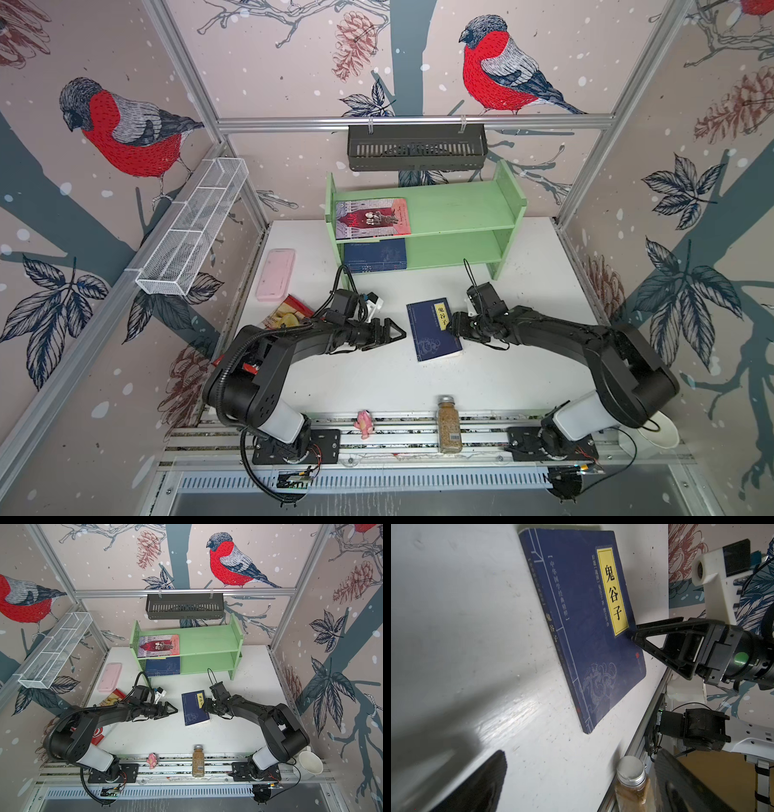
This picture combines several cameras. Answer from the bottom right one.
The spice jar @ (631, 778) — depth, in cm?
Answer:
I'd say 24.0 cm.
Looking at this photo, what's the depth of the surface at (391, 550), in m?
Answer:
It's 0.066 m away.
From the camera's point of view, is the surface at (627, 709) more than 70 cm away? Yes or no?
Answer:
no
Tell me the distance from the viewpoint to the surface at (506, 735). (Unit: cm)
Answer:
It's 11.3 cm away.
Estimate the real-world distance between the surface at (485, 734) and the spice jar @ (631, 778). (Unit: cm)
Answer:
Best guess: 22.1 cm.
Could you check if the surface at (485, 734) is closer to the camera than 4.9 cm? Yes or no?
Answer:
no
